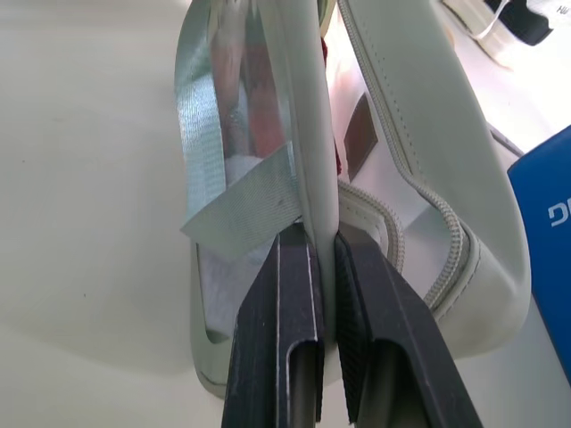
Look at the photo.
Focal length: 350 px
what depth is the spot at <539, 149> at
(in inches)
13.1
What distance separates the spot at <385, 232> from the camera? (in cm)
9.4
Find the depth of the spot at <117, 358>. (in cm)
17.5
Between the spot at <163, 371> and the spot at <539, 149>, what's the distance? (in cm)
37.2
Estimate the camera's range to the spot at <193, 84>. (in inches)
7.5
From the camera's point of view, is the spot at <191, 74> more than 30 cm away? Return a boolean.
false
